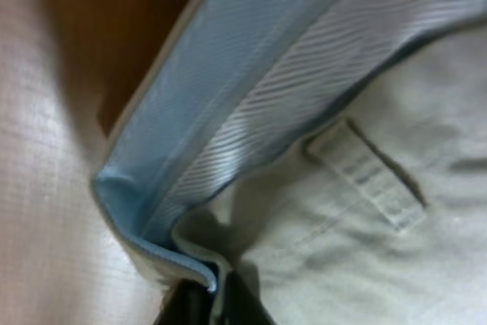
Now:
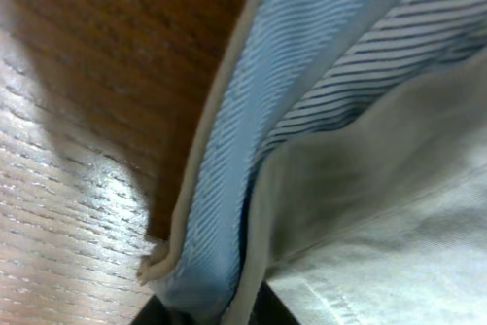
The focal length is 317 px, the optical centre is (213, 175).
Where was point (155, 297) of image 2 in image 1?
on the gripper
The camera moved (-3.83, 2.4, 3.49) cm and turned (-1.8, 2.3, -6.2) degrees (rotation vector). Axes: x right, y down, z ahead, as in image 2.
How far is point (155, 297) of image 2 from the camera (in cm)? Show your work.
In image 1: it moves with the camera, so can't triangulate
Depth by eye ≈ 7.5 cm
